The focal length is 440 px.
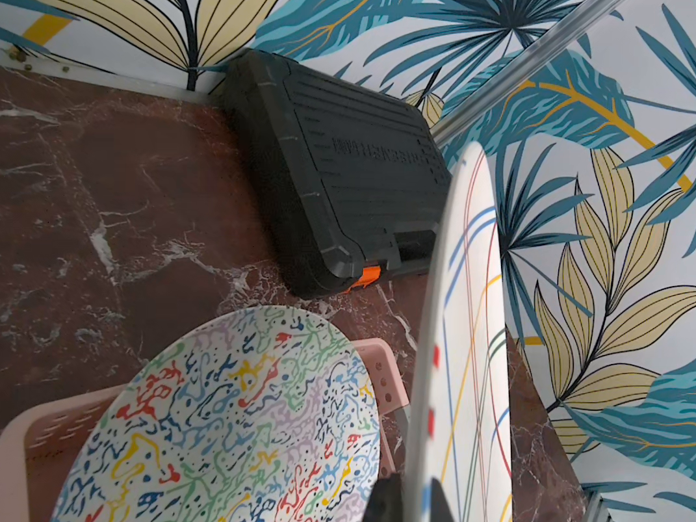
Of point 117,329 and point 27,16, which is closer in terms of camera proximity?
point 117,329

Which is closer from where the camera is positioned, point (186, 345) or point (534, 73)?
point (186, 345)

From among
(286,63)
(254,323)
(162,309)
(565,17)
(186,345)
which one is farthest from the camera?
(565,17)

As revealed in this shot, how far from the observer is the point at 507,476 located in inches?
6.39

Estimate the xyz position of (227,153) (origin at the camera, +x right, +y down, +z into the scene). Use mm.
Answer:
(-134, -116, 521)

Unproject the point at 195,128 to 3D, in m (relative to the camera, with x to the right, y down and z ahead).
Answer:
(-0.164, -0.138, 0.506)

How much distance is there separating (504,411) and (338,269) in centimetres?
31.2

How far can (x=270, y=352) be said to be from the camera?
343mm

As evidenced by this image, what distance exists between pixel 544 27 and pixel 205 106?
597mm

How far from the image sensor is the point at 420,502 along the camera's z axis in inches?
3.07

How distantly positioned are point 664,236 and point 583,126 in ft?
0.744

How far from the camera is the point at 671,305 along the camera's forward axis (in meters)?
0.666

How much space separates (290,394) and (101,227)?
0.674ft

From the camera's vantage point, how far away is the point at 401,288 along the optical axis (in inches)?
25.27

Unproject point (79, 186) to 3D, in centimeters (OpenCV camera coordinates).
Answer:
(-22.1, -6.0, 39.8)

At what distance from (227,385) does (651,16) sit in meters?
0.811

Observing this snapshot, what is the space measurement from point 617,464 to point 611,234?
0.394 metres

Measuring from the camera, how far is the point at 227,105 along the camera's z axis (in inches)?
21.11

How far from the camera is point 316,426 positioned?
1.230 ft

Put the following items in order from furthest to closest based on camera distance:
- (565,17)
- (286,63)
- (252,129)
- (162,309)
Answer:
(565,17), (286,63), (252,129), (162,309)

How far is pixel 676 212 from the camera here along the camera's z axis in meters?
0.649

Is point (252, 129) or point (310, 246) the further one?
point (252, 129)

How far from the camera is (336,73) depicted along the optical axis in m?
0.632
